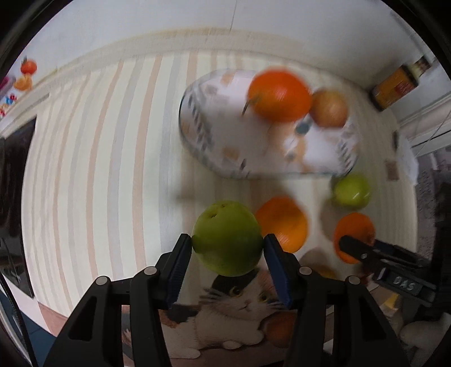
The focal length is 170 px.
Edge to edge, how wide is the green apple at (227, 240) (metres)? ~0.046 metres.
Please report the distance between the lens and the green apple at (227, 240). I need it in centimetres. ~10.1 centimetres.
